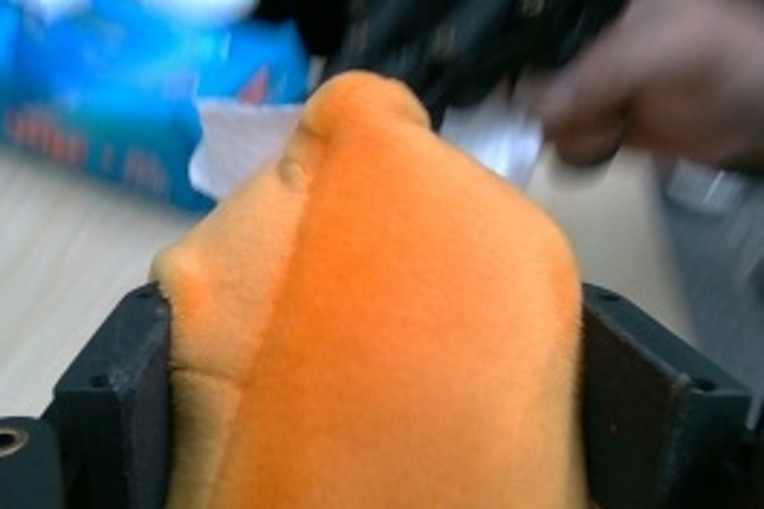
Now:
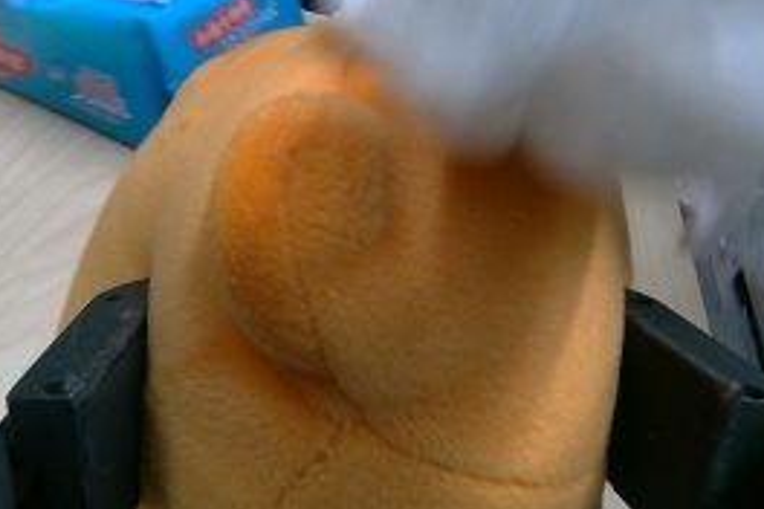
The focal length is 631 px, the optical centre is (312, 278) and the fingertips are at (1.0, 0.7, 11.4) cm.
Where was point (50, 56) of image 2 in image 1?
[101, 138]
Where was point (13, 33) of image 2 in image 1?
[68, 119]
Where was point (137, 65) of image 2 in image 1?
[175, 143]
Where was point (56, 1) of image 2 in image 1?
[103, 93]
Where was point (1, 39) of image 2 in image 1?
[58, 125]
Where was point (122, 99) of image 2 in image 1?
[164, 171]
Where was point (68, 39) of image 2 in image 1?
[114, 123]
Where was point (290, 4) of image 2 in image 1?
[300, 74]
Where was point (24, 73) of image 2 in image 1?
[79, 152]
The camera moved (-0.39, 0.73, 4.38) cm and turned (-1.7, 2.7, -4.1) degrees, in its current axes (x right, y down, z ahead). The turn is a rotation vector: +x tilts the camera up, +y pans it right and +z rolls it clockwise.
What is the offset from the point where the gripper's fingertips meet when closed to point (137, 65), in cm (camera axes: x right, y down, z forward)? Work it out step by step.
Same point in image 1: (175, 143)
Lens distortion: small
With the camera's turn undone = (175, 143) rotated by (1.7, -2.7, 4.1) degrees = (153, 111)
Disparity in y = 111 - 65 = 46 px
Pixels from centre = 111 - 278 = -167 px
Depth = (focal length * move down - pixels from centre * move ahead) / disparity = (631 * 0.73 - (-167) * 4.38) / 46 = (460.63 - (-731.46)) / 46 = 1192.09 / 46 = 25.9 cm
Right of the camera = (x - centre x) * depth / focal length = (137 - 312) * 25.9 / 631 = -7.2 cm
Down from the camera = (y - centre y) * depth / focal length = (65 - 278) * 25.9 / 631 = -8.7 cm
Offset = (right, down, depth) - fingertips = (-7.2, -8.7, 25.9) - (1.0, 0.7, 11.4) = (-8.2, -9.4, 14.5) cm
Between the fingers? no
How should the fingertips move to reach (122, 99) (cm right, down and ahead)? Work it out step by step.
Same point in image 1: (164, 171)
Lens distortion: small
With the camera's turn undone = (164, 171) rotated by (1.7, -2.7, 4.1) degrees = (140, 139)
Disparity in y = 139 - 99 = 40 px
Pixels from centre = 139 - 278 = -139 px
Depth = (focal length * move down - pixels from centre * move ahead) / disparity = (631 * 0.73 - (-139) * 4.38) / 40 = (460.63 - (-608.82)) / 40 = 1069.45 / 40 = 26.7 cm
Right of the camera = (x - centre x) * depth / focal length = (122 - 312) * 26.7 / 631 = -8.0 cm
Down from the camera = (y - centre y) * depth / focal length = (99 - 278) * 26.7 / 631 = -7.6 cm
Offset = (right, down, depth) - fingertips = (-8.0, -7.6, 26.7) - (1.0, 0.7, 11.4) = (-9.0, -8.3, 15.3) cm
Between the fingers? no
